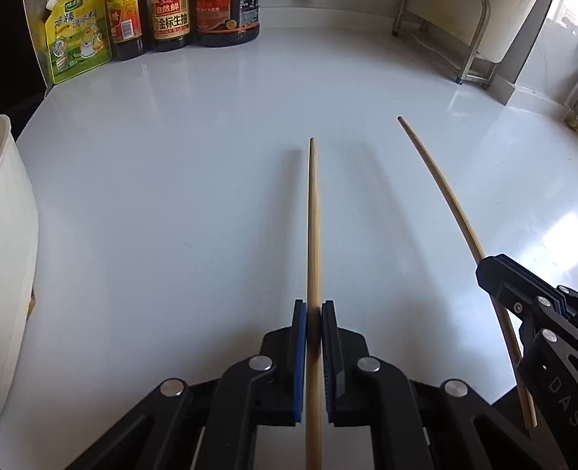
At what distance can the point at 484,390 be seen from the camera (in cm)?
12.0

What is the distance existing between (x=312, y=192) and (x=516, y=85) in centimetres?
44.8

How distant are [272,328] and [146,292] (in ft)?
0.250

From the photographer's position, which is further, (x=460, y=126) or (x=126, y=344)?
(x=460, y=126)

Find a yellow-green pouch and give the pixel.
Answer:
(78,32)

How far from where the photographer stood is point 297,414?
0.214ft

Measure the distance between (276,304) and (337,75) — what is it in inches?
11.12

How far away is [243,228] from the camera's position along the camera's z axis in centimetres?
17.4

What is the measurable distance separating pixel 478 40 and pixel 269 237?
0.413 metres

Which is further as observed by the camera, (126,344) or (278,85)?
(278,85)

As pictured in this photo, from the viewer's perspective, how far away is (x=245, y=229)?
17.4 centimetres

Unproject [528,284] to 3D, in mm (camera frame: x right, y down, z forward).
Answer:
(110, 23, 95)

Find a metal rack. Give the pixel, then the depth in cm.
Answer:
(481,29), 25.2 cm

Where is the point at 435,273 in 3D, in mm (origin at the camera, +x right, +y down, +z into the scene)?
(94, 25, 163)

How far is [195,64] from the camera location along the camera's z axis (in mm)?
309

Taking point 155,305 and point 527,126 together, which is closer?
point 155,305

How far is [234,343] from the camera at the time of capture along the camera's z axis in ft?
0.447

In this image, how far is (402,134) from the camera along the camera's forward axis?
24.0 centimetres

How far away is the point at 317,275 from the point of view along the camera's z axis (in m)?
0.129

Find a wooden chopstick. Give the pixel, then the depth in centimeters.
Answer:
(313,224), 14.9 centimeters
